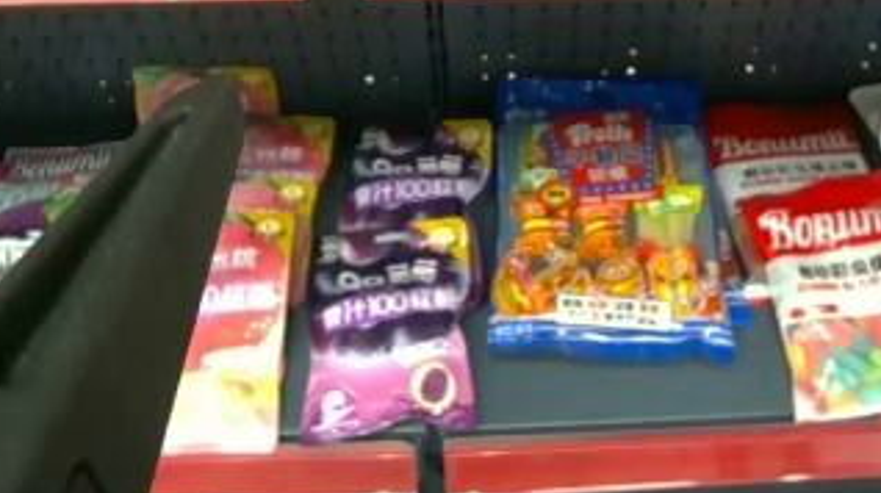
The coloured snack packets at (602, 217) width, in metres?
0.154 metres.
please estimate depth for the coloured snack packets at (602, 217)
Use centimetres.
62.4 centimetres.
